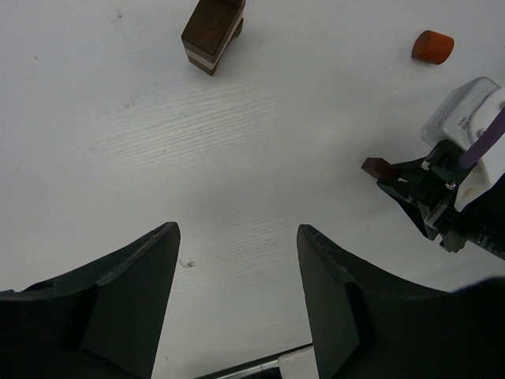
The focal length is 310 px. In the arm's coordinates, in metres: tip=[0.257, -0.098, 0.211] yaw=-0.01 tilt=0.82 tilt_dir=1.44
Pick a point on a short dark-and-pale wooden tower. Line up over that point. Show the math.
Short dark-and-pale wooden tower: pixel (211, 31)
Going straight down, the gripper lands at: (223, 197)
Gap right in the image ≈ -0.012 m
Gap up in the image ≈ 0.138 m
Image right, in the arm's axes = (cos(yaw), sin(yaw)) = (cos(-0.01), sin(-0.01)) = (1.000, -0.010)
Image up, in the arm's axes = (-sin(yaw), cos(yaw)) = (0.010, 1.000)
Move = gap right × image right + gap up × image up = -0.012 × (1.000, -0.010) + 0.138 × (0.010, 1.000) = (-0.011, 0.138) m
Target = tip + move = (0.257, -0.098) + (-0.011, 0.138) = (0.246, 0.040) m
Length of the move = √((-0.011)² + 0.138²) = 0.138 m
Lined up before moving (within 0.02 m)? 0.138 ≥ 0.02, so no
